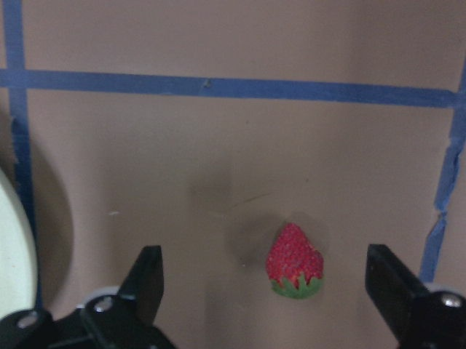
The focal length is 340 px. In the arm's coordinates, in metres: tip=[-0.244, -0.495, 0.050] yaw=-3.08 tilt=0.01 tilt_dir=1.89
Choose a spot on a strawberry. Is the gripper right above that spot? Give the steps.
Strawberry: at (295, 263)
Going straight down, the gripper lands at: (259, 223)
Gap right in the image ≈ 0.018 m
Gap up in the image ≈ -0.015 m
Image right, in the arm's axes = (cos(yaw), sin(yaw)) = (cos(-3.08), sin(-3.08)) = (-0.998, -0.062)
Image up, in the arm's axes = (-sin(yaw), cos(yaw)) = (0.062, -0.998)
Move = gap right × image right + gap up × image up = 0.018 × (-0.998, -0.062) + (-0.015) × (0.062, -0.998) = (-0.019, 0.014) m
Goal = tip + move = (-0.244, -0.495) + (-0.019, 0.014) = (-0.263, -0.481) m
Length of the move = √((-0.019)² + 0.014²) = 0.024 m
Lined up (within 0.02 m)? 0.024 ≥ 0.02, so no
